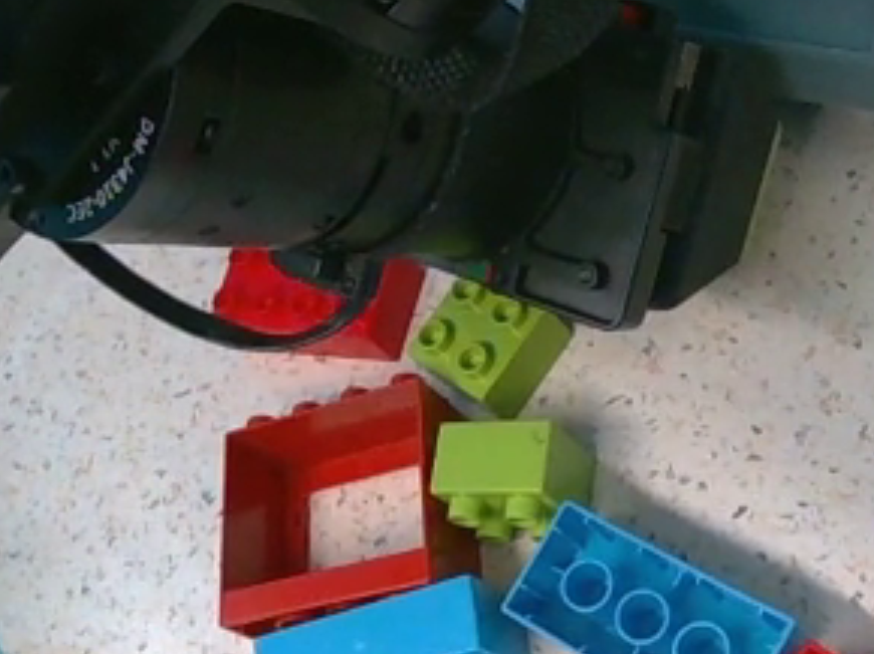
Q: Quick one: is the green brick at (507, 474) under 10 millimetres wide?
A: No.
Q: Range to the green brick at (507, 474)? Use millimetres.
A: Approx. 291 millimetres.
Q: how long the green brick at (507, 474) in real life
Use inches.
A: Approx. 1.6 inches.
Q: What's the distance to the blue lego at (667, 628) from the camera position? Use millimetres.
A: Approx. 267 millimetres.
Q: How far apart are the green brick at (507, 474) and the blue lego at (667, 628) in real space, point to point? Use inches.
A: Approx. 2.1 inches.
